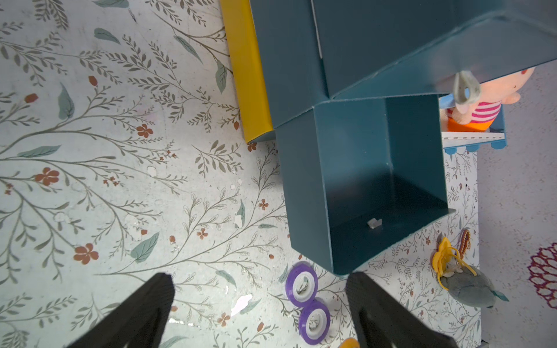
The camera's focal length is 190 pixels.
depth reading for the purple-rimmed tape roll at (x=302, y=276) = 288 mm.
the purple-rimmed tape roll at (x=302, y=276) lateral offset from jaws = Right by 56 mm.
